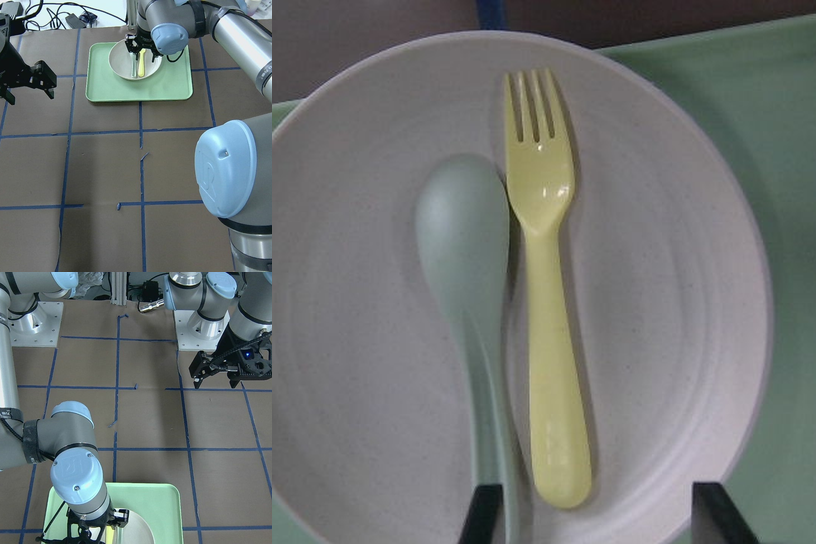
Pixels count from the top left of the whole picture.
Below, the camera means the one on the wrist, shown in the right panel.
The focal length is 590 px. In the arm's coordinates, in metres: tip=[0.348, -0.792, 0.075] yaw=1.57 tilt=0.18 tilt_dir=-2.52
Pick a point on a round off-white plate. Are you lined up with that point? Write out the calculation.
Round off-white plate: pixel (310, 378)
Spot straight below the gripper: (604, 459)
Error right in the picture: about -0.115 m
Error up in the picture: about 0.034 m
Picture right, in the arm's axes = (cos(yaw), sin(yaw)) = (cos(1.57), sin(1.57)) = (0.001, 1.000)
Picture up, in the arm's axes = (-sin(yaw), cos(yaw)) = (-1.000, 0.001)
Move = error right * picture right + error up * picture up = -0.115 * (0.001, 1.000) + 0.034 * (-1.000, 0.001) = (-0.034, -0.115) m
Goal = tip + move = (0.348, -0.792) + (-0.034, -0.115) = (0.314, -0.907) m
Distance to move = sqrt((-0.034)^2 + (-0.115)^2) = 0.120 m
Lined up (within 0.02 m)? 0.120 >= 0.02, so no
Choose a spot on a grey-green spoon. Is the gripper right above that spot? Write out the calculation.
Grey-green spoon: pixel (465, 272)
Spot straight below the gripper: (604, 459)
Error right in the picture: about -0.048 m
Error up in the picture: about 0.073 m
Picture right, in the arm's axes = (cos(yaw), sin(yaw)) = (cos(1.57), sin(1.57)) = (0.001, 1.000)
Picture up, in the arm's axes = (-sin(yaw), cos(yaw)) = (-1.000, 0.001)
Move = error right * picture right + error up * picture up = -0.048 * (0.001, 1.000) + 0.073 * (-1.000, 0.001) = (-0.073, -0.048) m
Goal = tip + move = (0.348, -0.792) + (-0.073, -0.048) = (0.275, -0.840) m
Distance to move = sqrt((-0.073)^2 + (-0.048)^2) = 0.087 m
Lined up (within 0.02 m)? 0.087 >= 0.02, so no
